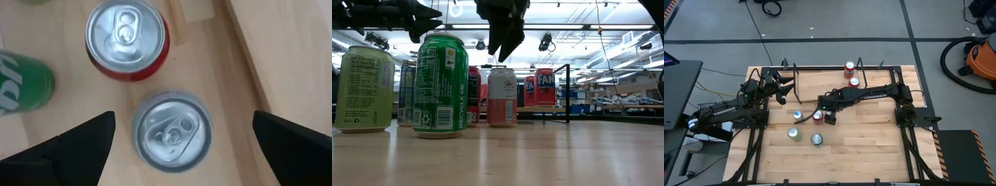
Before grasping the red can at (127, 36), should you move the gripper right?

no

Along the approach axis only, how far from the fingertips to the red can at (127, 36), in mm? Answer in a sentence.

The along-axis distance from the fingertips to the red can at (127, 36) works out to 37 mm.

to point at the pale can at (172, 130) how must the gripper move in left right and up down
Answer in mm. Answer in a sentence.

You point straight at the pale can at (172, 130) after moving 8 mm left and 27 mm down.

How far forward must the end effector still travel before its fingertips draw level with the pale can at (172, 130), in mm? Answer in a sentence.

In the gripper's forward direction, the gap from the tips to the pale can at (172, 130) measures 28 mm.

